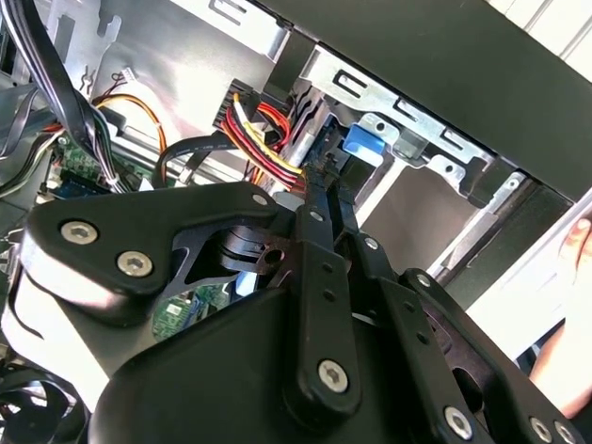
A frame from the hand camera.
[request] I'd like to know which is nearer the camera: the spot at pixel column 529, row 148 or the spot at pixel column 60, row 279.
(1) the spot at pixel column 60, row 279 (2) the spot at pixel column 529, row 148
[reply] (1)
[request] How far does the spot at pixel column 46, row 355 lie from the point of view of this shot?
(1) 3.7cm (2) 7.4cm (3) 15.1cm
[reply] (2)
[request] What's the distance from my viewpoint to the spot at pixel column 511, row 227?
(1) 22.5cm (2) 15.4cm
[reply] (2)
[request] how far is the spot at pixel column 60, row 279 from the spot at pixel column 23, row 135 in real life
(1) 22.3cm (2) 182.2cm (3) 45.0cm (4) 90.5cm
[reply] (1)
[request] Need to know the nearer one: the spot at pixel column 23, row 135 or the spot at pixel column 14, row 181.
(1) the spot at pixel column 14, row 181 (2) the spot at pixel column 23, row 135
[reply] (2)
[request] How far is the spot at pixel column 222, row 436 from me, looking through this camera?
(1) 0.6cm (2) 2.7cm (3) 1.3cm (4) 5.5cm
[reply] (4)
